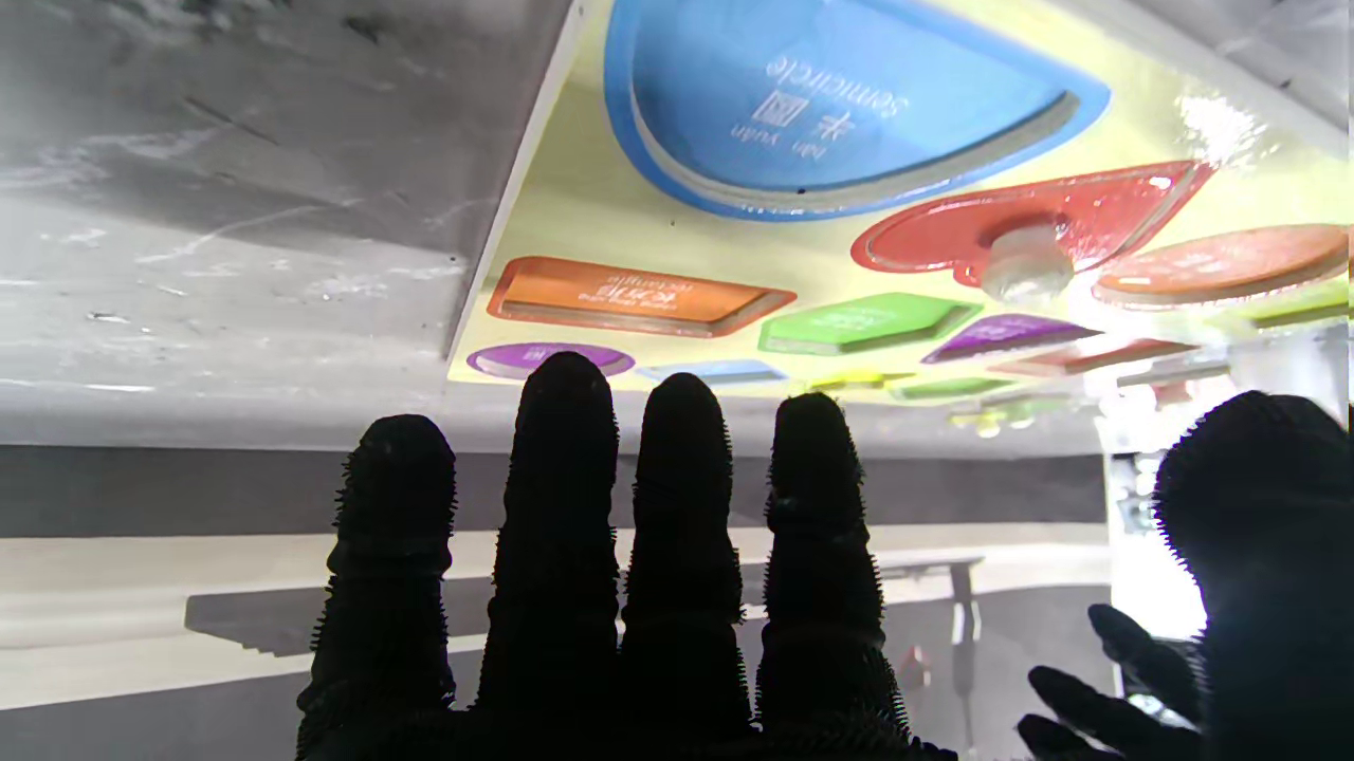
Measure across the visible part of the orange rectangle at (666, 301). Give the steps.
Actual size ≈ 6.5 cm
Edges: (496, 285), (771, 312)
Size in pixels = √((771 − 496)² + (312 − 285)²) = 276 px
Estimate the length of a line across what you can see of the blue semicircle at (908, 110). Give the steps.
Actual size ≈ 5.9 cm
Edges: (608, 110), (1105, 110)
Size in pixels = 1105 − 608 = 497 px
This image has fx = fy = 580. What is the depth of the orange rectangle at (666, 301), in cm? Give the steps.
Depth = focal length × actual size ÷ size in pixels = 580 × 6.5 ÷ 276 = 13.7 cm
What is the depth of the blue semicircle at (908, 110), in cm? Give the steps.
Depth = focal length × actual size ÷ size in pixels = 580 × 5.9 ÷ 497 = 6.9 cm
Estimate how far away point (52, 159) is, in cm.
7.6
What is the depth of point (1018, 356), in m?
0.203
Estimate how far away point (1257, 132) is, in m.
0.075
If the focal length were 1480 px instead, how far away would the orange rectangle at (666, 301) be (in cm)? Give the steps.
Depth = focal length × actual size ÷ size in pixels = 1480 × 6.5 ÷ 276 = 34.9 cm
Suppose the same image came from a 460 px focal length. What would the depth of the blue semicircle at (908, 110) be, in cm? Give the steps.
Depth = focal length × actual size ÷ size in pixels = 460 × 5.9 ÷ 497 = 5.5 cm
